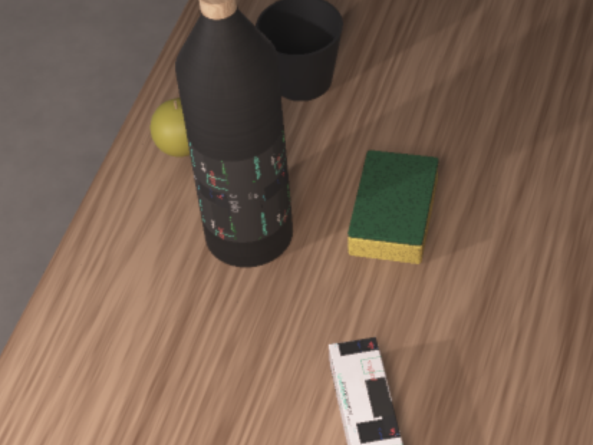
Question: Can you tell how far the cup at 303,35 is from the camera? Roughly is fine.
Answer: 1.5m

Question: How far are the bottle at 236,131 and the cup at 303,35 from each other? Roughly is fine.
Answer: 0.3m

Question: How far away does the sponge at 394,207 sit from the point where this was shot? Roughly is fine.
Answer: 1.3m

Question: How far away from the viewer does the spot at 262,226 sit? Roughly is fine.
Answer: 1.3m

Question: From the camera, how far is the bottle at 236,131? Roughly is fine.
Answer: 1.2m

Question: I want the one farther from the camera, the spot at 0,17 or the spot at 363,193.
Answer: The spot at 0,17

